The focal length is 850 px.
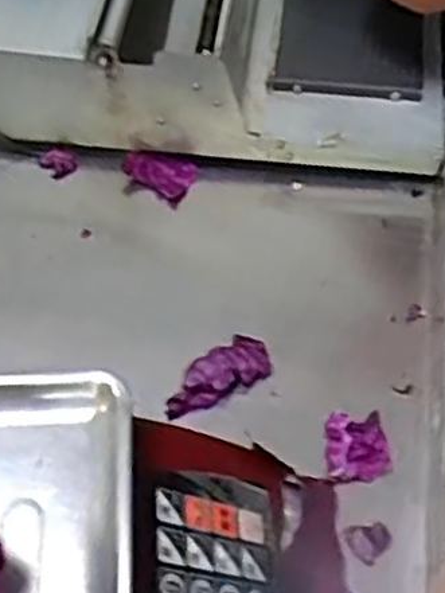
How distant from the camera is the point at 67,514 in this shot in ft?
1.448

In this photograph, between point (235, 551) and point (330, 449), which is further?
point (330, 449)

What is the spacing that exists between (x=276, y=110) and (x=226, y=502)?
1.092 ft

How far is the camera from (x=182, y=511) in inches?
19.03

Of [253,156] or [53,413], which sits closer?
[53,413]

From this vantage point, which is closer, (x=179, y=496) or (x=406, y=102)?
(x=179, y=496)

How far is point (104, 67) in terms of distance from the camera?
628 millimetres

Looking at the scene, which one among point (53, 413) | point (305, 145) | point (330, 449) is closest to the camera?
point (53, 413)

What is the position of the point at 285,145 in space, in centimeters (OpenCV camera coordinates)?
(5.1, -12.2, 68.7)

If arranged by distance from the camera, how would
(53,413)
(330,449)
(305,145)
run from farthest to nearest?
(305,145), (330,449), (53,413)

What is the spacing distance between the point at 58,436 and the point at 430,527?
245 mm

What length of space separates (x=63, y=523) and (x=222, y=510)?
10.5 cm

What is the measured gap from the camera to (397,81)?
706mm

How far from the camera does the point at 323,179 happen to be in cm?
71.2

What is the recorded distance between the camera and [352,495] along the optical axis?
1.958 feet

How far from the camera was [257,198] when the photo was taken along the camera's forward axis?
736mm

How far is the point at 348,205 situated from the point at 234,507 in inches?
12.42

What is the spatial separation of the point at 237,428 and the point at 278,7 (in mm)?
375

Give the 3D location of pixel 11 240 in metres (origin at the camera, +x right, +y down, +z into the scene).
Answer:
(-0.169, -0.045, 0.674)

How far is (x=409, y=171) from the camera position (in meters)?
0.696

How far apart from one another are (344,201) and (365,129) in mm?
72

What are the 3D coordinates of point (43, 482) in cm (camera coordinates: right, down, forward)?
(-9.5, 9.8, 45.2)

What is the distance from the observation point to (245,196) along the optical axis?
738mm
